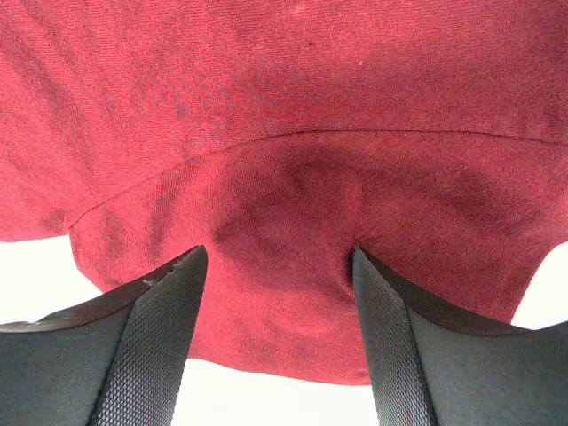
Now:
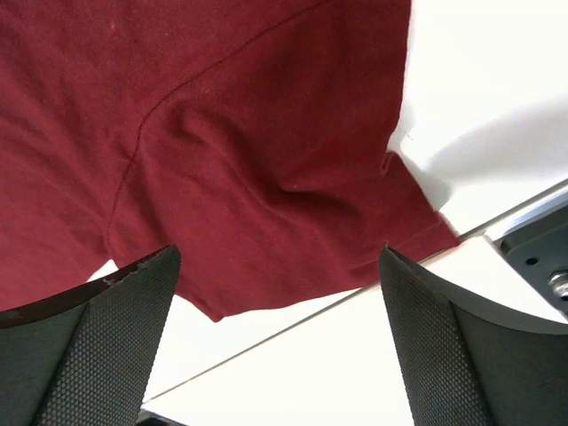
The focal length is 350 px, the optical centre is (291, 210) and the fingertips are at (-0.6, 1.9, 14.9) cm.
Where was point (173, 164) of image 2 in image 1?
[244, 193]
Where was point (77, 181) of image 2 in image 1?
[82, 139]
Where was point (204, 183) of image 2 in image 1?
[261, 227]
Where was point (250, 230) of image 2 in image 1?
[269, 290]
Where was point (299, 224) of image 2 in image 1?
[344, 313]
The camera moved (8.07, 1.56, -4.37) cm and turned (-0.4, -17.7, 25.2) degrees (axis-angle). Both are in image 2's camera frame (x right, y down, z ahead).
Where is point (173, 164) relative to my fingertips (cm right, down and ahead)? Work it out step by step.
Match in image 1: (244, 193)
Lens distortion: small
Without the rotation = (244, 193) rotated by (0.4, 17.7, -25.2) degrees = (346, 189)
Shift in x = 346 − 173 = 173 px
Pixels from centre = 346 − 291 = 55 px
Depth = (focal length × move right − pixels from centre × move ahead) ÷ shift = (350 × 8.07 − 55 × (-4.37)) ÷ 173 = (2824.5 − (-240.35)) ÷ 173 = 3064.85 ÷ 173 = 17.7 cm
Right of the camera = (x − centre x) × depth ÷ focal length = (173 − 291) × 17.7 ÷ 350 = -6.0 cm
Down from the camera = (y − centre y) × depth ÷ focal length = (164 − 210) × 17.7 ÷ 350 = -2.3 cm
Offset = (right, down, depth) − fingertips = (-6.0, -2.3, 17.7) − (-0.6, 1.9, 14.9) = (-5.4, -4.2, 2.8) cm
Between the fingers? no
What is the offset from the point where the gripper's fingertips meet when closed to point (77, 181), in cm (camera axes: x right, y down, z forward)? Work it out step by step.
Match in image 1: (82, 139)
Lens distortion: small
Without the rotation = (82, 139) rotated by (0.4, 17.7, -25.2) degrees = (197, 208)
Shift in x = 197 − 77 = 120 px
Pixels from centre = 197 − 291 = -94 px
Depth = (focal length × move right − pixels from centre × move ahead) ÷ shift = (350 × 8.07 − (-94) × (-4.37)) ÷ 120 = (2824.5 − 410.78) ÷ 120 = 2413.72 ÷ 120 = 20.1 cm
Right of the camera ≈ -12.5 cm
Down from the camera ≈ -1.7 cm
Offset = (right, down, depth) − fingertips = (-12.5, -1.7, 20.1) − (-0.6, 1.9, 14.9) = (-11.9, -3.6, 5.2) cm
Between the fingers? no
